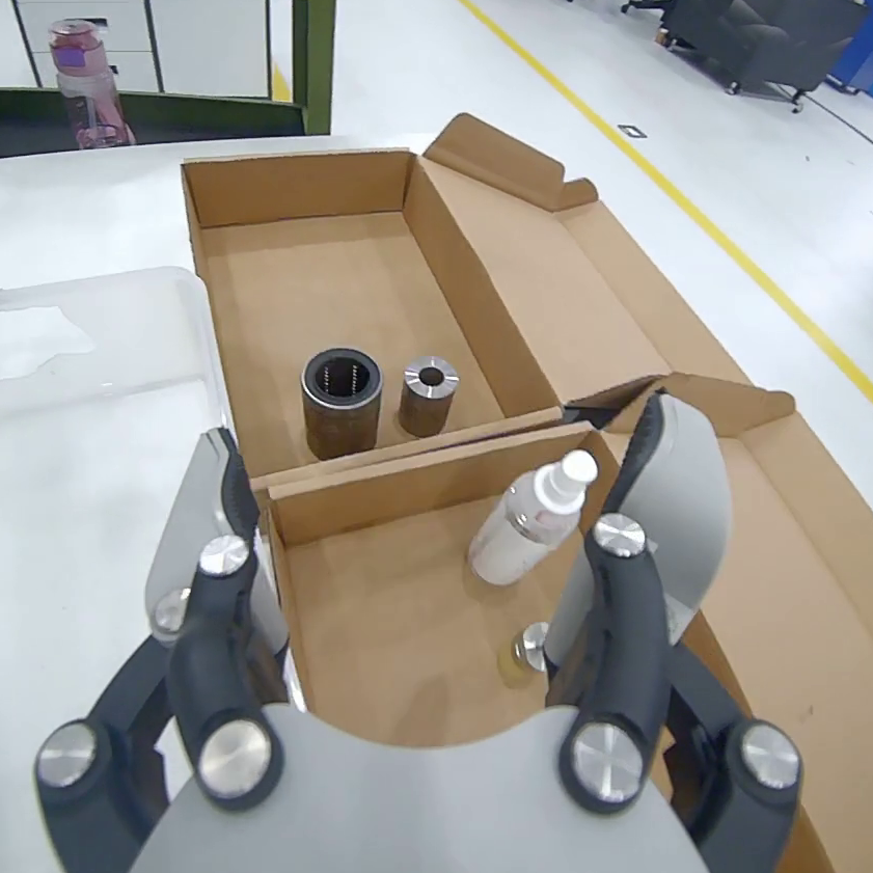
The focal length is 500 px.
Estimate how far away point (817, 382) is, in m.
1.490
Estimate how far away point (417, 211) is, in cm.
49.5
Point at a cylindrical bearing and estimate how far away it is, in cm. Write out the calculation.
Location: (329, 383)
Edge pixels: (303, 406), (380, 399)
Span in pixels = √((380 - 303)² + (406 - 399)²) = 77 px
Physical span ≈ 4.8 cm
Depth = focal length × physical span / span in pixels = 500 × 4.8 / 77 = 31.2 cm
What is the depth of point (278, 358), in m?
0.402
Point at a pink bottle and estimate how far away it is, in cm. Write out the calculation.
Location: (84, 79)
Edge pixels: (62, 93), (114, 76)
Span in pixels = √((114 - 62)² + (93 - 76)²) = 55 px
Physical span ≈ 7.3 cm
Depth = focal length × physical span / span in pixels = 500 × 7.3 / 55 = 66.4 cm
